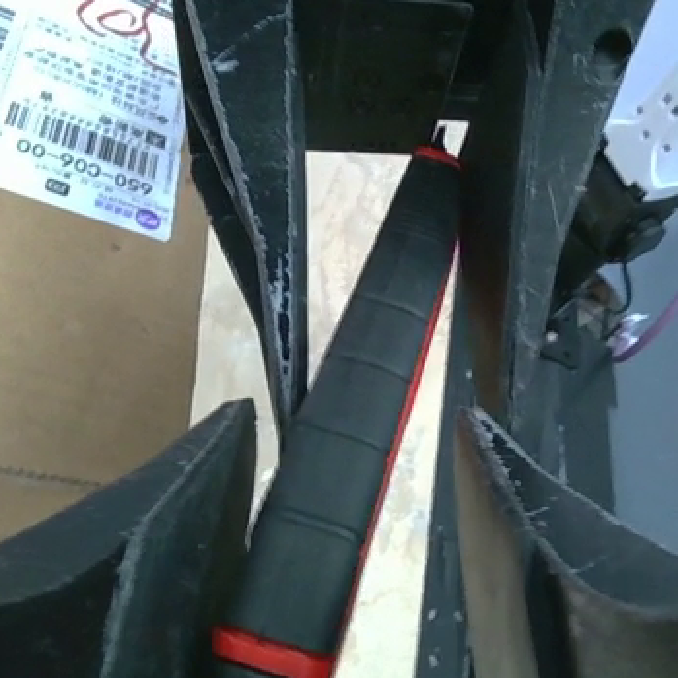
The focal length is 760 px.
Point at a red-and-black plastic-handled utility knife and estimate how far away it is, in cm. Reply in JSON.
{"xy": [276, 638], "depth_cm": 9.7}
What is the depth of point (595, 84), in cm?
13.4
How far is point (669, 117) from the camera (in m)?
0.509
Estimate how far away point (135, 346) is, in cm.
21.0
